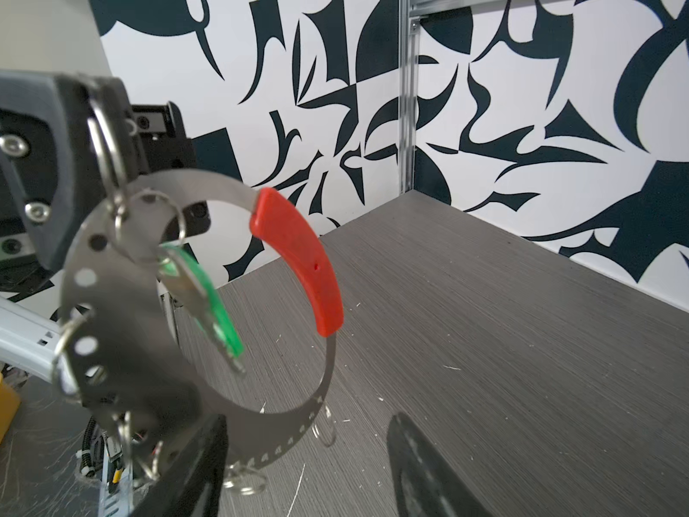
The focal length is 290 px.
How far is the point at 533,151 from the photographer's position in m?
0.615

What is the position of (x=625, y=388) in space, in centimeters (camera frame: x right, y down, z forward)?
(35.4, 15.6, 41.9)

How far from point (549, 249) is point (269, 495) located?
66.9 cm

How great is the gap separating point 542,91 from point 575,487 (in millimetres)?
562

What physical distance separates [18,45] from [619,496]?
1.851 feet

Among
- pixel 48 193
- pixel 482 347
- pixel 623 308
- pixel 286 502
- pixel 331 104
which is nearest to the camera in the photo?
pixel 48 193

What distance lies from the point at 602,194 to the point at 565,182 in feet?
0.187

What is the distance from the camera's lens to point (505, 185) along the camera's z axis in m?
0.686

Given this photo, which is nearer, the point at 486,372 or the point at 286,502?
the point at 286,502

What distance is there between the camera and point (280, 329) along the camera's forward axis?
538mm

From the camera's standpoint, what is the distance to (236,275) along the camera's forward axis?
2.439 ft

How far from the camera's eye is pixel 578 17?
1.616 ft

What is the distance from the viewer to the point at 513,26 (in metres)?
0.559

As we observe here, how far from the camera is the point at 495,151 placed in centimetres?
67.5

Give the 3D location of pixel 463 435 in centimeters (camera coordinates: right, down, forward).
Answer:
(14.7, 21.0, 38.6)

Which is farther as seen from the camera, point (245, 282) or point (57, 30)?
point (245, 282)

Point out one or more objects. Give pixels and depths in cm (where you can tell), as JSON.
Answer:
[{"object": "small ring", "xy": [181, 226]}, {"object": "keyring", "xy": [124, 322]}, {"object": "table", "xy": [496, 358], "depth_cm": 46.3}]

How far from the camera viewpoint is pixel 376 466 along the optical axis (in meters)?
0.365
